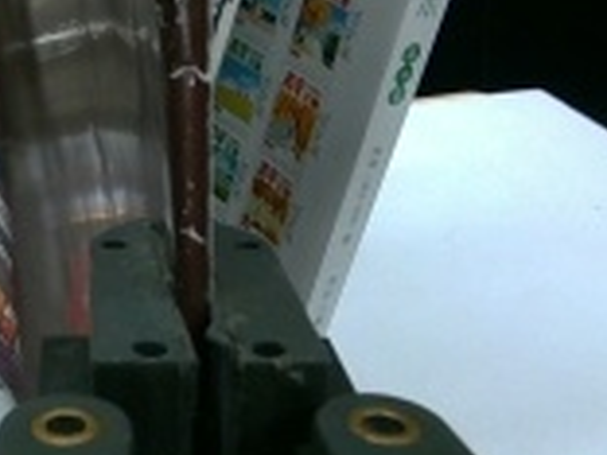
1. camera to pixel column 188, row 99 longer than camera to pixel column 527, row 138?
No.
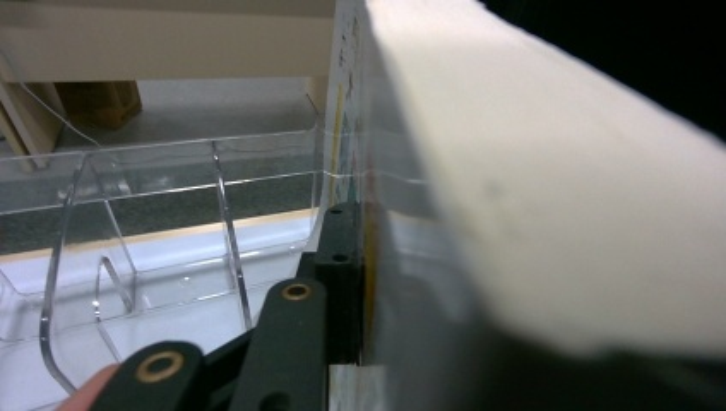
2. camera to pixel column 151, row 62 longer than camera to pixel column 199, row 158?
Yes.
